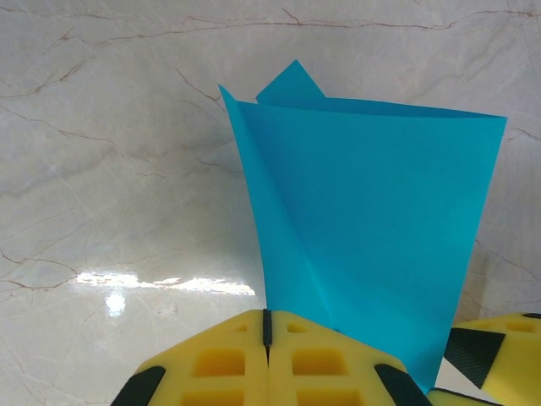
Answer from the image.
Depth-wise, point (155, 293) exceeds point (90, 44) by 23 millimeters.
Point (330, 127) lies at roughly 123 millimeters from the camera.
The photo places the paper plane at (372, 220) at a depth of 136 millimeters.
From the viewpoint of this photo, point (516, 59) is 135 millimeters away.
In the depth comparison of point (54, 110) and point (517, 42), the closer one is point (54, 110).
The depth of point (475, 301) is 160 millimeters.
